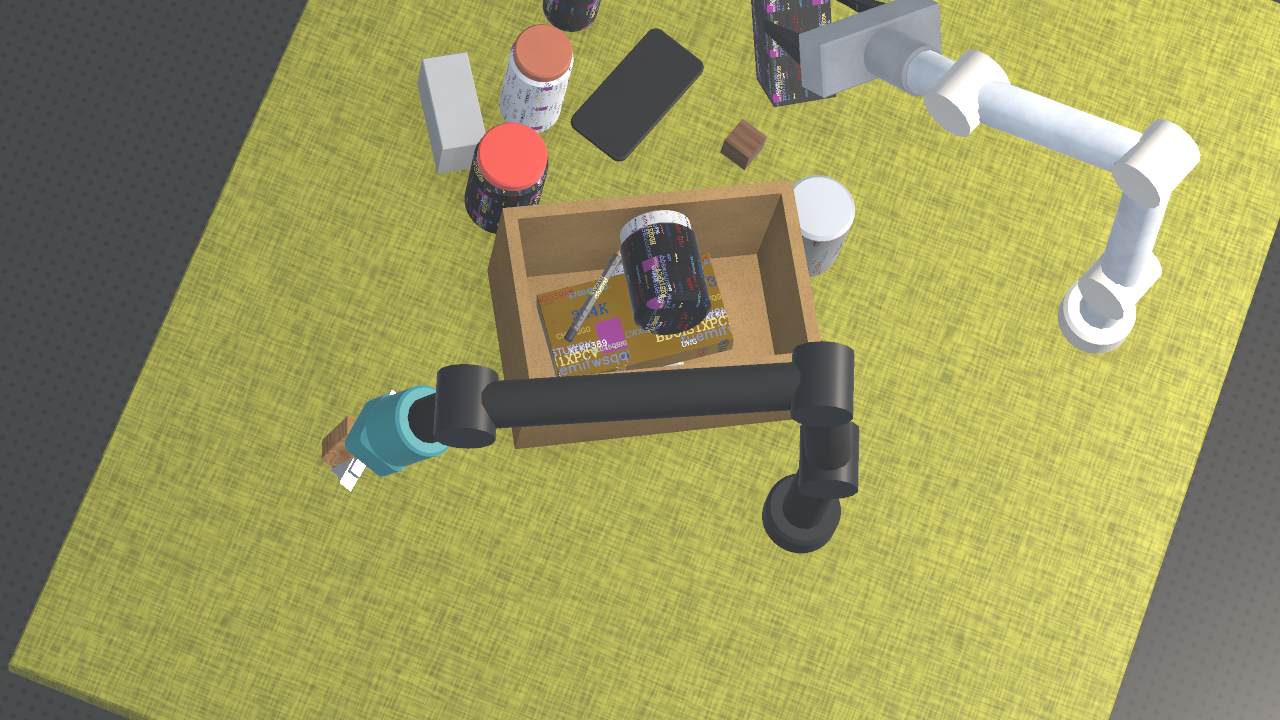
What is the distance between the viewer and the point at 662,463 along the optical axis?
4.396 meters

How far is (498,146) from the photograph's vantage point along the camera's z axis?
435.6 centimetres

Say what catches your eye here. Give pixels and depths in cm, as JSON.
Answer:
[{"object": "jar", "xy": [505, 173], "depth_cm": 434.7}]

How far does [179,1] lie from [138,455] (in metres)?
1.034

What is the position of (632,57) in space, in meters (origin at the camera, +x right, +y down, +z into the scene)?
(-0.008, -0.324, 4.545)

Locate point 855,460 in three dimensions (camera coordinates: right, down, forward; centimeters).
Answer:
(21.3, 10.0, 420.3)

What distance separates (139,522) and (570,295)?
495 mm

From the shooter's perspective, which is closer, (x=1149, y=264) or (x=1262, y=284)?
(x=1149, y=264)

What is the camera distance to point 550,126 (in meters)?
4.504

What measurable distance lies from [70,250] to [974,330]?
3.916 feet

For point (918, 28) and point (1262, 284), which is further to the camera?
point (1262, 284)

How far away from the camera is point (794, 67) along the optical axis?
4.467 m

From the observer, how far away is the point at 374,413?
4.143 m

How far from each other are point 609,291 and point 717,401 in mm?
360

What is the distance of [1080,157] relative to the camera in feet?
13.735

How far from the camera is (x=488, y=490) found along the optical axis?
171.73 inches

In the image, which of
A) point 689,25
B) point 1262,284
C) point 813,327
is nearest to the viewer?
point 813,327

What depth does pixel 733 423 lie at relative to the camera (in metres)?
4.413
